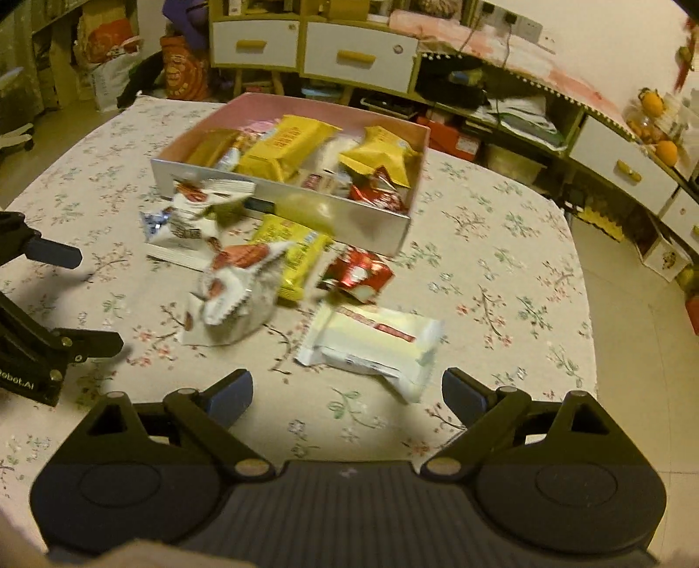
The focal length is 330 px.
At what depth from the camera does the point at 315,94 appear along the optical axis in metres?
1.003

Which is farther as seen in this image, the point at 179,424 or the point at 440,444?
the point at 440,444

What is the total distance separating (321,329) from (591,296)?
35.86 inches

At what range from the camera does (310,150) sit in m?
0.308

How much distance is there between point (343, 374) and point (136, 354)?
14.7cm

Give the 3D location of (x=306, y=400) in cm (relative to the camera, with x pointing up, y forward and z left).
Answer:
(-6.4, 19.5, 2.5)

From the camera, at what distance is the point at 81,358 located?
0.141 m

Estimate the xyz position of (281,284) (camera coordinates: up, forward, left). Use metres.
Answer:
(0.008, 0.209, 0.043)

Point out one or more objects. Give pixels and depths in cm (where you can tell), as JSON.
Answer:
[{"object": "floral-clothed worktop", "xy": [503, 245], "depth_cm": 30.9}, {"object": "yellow bar", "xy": [293, 254]}, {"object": "flat white wafer packet", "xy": [371, 345], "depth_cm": 20.8}, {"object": "red foil sweet", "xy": [358, 273], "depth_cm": 20.7}, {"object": "pink-lined box", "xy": [302, 206], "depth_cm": 25.5}]

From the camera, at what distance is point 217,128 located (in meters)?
0.339

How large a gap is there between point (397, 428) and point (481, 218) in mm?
247

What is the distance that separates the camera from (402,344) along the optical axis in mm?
214

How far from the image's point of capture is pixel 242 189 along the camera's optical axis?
245mm

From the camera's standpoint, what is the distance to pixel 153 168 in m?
0.261

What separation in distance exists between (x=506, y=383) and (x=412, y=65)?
97.5 centimetres

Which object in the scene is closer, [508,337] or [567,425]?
[567,425]

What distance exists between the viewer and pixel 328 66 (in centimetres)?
87.8

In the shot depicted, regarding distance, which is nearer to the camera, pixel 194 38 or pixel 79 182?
pixel 79 182
